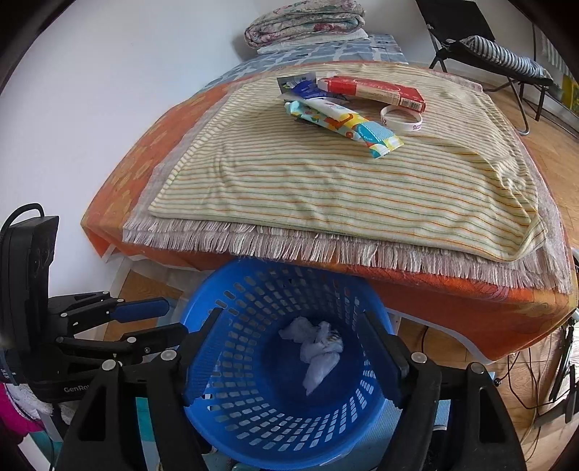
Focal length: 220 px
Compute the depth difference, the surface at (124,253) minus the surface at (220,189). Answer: The distance from the camera to the surface at (124,253) exceeds that to the surface at (220,189) by 0.29 metres.
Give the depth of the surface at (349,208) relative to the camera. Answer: Relative to the camera, the surface at (349,208) sits at a depth of 0.19 metres.
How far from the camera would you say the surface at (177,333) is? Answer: In this image, the depth of the surface at (177,333) is roughly 0.14 metres.
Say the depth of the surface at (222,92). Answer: The depth of the surface at (222,92) is 0.55 metres.
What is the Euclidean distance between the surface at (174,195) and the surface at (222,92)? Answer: The real-world distance between the surface at (174,195) and the surface at (222,92) is approximately 0.51 metres.
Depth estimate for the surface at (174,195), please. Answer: Measured from the camera, the surface at (174,195) is 0.28 metres away.
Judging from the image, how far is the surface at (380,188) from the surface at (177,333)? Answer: Measured in 3D, the distance from the surface at (380,188) to the surface at (177,333) is 0.21 metres.
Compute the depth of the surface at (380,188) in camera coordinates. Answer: The distance between the lens and the surface at (380,188) is 0.19 metres.
